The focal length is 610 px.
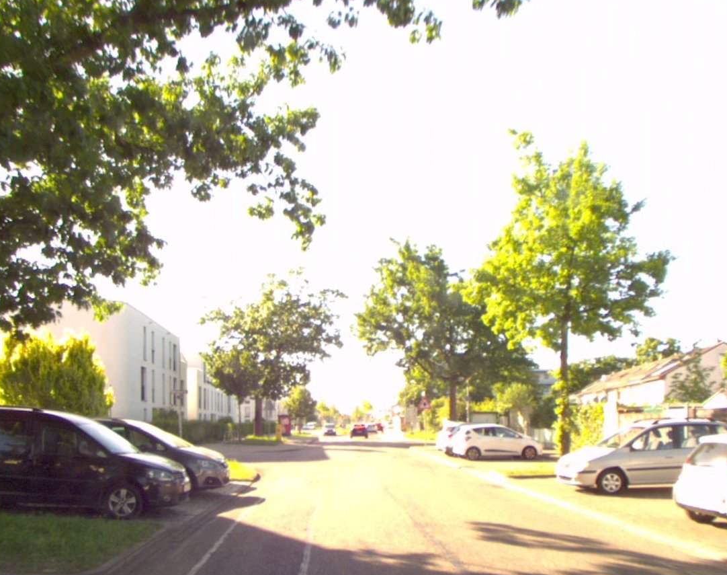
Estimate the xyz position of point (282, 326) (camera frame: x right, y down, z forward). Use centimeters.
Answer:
(-733, 352, 5418)

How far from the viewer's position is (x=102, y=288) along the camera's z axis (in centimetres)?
981

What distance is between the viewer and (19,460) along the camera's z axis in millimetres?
9212

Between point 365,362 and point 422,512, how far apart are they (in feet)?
98.6

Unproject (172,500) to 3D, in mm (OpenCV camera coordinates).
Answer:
(-3221, 3473, 9491)

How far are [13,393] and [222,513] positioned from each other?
41.0 ft

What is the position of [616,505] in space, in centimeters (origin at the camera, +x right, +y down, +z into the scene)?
(509, 439, 1214)

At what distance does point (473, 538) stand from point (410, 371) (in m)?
29.4

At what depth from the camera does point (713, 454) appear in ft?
30.6

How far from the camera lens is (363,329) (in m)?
38.3

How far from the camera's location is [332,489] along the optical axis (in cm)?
1472

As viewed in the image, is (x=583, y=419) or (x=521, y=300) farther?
(x=583, y=419)

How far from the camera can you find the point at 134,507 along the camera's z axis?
30.3 feet

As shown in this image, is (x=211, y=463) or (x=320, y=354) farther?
(x=320, y=354)

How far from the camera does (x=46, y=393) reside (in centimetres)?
1967

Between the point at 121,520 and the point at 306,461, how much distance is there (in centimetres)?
1516

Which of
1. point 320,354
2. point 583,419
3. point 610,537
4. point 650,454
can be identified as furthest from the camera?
point 320,354

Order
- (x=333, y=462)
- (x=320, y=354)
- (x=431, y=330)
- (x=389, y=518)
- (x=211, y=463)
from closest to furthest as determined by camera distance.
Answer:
(x=389, y=518) → (x=211, y=463) → (x=333, y=462) → (x=431, y=330) → (x=320, y=354)

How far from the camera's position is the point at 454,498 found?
1295 cm

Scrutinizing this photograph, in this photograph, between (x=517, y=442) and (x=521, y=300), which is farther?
(x=517, y=442)

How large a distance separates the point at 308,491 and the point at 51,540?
787cm

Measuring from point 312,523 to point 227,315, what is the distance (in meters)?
46.5

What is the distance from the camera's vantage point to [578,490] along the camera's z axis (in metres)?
14.7
